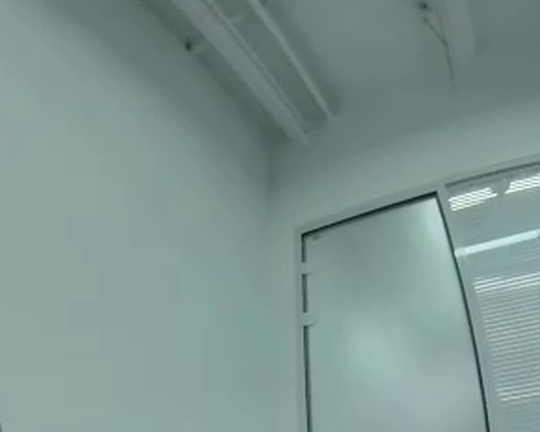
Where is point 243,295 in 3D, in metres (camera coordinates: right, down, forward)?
(-0.168, 0.454, 1.625)

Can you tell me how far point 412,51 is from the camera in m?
2.062

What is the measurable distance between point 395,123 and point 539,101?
1.001 metres

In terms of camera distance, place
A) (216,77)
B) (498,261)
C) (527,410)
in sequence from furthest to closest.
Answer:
(216,77), (498,261), (527,410)

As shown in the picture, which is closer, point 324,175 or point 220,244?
point 220,244

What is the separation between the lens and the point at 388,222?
5.175 feet

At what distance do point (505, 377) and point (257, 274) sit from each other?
1508mm

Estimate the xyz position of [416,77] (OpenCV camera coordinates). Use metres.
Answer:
(1.114, -1.203, 2.126)

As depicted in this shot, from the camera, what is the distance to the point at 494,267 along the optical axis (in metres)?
1.063

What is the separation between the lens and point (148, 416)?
0.893 metres

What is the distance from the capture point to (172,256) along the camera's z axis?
1351mm

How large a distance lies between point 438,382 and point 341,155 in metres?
1.660

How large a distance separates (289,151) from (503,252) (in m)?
1.843

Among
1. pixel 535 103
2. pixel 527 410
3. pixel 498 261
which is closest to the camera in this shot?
pixel 527 410

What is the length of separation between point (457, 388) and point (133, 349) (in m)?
1.393

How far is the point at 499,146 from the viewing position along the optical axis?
138.2 cm

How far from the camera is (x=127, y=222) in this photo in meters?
1.230

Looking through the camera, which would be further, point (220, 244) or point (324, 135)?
point (324, 135)

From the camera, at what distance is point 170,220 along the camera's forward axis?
1.425 m

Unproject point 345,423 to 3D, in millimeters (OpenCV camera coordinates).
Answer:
(341, 1009, 1092)

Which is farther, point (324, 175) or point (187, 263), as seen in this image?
point (324, 175)

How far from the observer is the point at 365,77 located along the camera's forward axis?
2281 millimetres

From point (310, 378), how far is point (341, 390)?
8.00 inches
